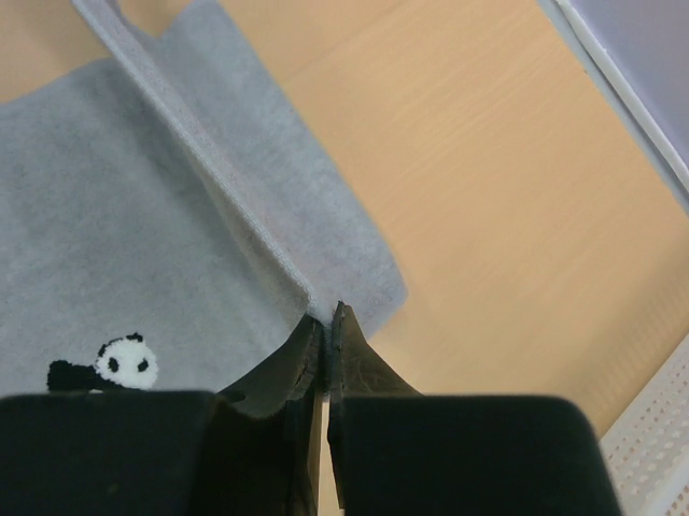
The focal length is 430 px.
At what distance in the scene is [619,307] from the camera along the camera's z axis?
1.299 feet

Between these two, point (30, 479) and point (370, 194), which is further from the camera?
point (370, 194)

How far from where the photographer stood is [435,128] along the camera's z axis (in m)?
0.359

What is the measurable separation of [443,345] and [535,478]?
325 millimetres

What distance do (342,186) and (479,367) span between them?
0.185m

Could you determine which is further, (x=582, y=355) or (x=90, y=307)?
(x=582, y=355)

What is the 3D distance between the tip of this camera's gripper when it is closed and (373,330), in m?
0.180

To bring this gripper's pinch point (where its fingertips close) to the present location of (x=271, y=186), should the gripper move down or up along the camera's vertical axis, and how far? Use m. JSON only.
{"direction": "up", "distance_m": 0.073}

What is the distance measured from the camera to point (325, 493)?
0.219 ft

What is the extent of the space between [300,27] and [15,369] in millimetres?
314

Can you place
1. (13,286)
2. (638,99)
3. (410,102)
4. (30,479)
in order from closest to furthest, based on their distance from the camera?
(30,479) < (13,286) < (410,102) < (638,99)

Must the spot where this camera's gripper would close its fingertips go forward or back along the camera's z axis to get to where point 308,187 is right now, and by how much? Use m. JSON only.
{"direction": "forward", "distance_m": 0.163}

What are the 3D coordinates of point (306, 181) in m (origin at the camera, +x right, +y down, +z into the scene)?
(-0.030, -0.059, 0.312)

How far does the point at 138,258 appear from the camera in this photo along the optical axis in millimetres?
289

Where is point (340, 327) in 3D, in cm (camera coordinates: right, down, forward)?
(-0.2, 1.8, 11.9)

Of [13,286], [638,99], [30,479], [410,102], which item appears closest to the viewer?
[30,479]

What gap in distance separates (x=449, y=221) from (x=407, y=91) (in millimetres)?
114

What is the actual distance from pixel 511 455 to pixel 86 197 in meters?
0.319

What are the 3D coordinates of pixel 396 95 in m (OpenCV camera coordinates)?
(0.041, -0.138, 0.352)

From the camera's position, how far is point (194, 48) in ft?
0.997

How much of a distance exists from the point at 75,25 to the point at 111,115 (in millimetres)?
68

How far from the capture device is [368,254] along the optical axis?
31.8cm

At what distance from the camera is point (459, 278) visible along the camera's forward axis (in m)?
0.352

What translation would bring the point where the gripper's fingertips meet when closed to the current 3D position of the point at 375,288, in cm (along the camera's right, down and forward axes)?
(2.6, 0.1, 16.7)

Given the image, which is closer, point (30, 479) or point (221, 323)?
point (30, 479)

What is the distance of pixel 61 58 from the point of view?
0.286m

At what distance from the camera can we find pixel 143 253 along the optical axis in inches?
11.41
